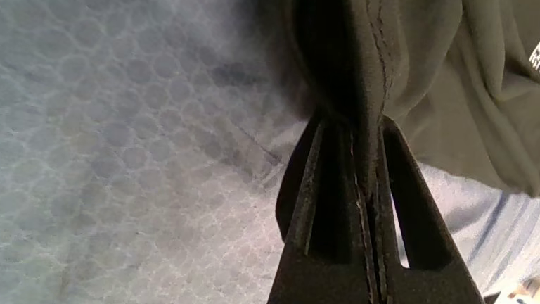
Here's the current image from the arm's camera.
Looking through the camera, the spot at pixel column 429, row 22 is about 17.3 centimetres away.
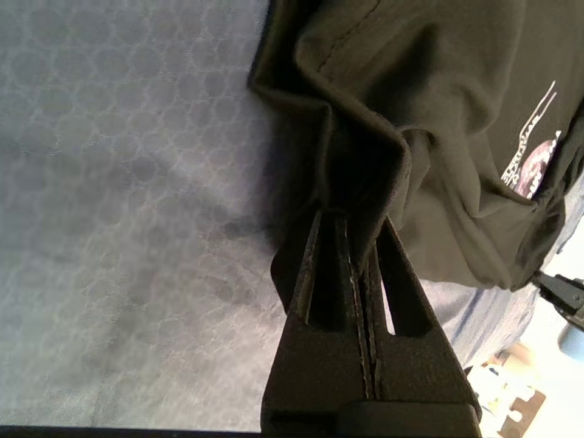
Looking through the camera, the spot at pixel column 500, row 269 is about 41.4 centimetres away.
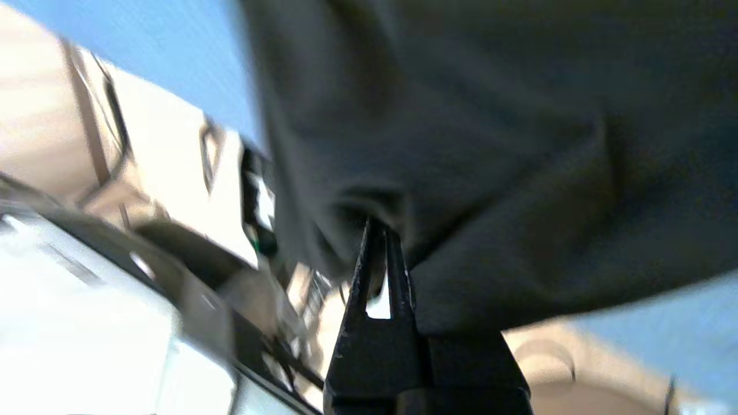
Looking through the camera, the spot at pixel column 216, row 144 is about 68.7 centimetres away.
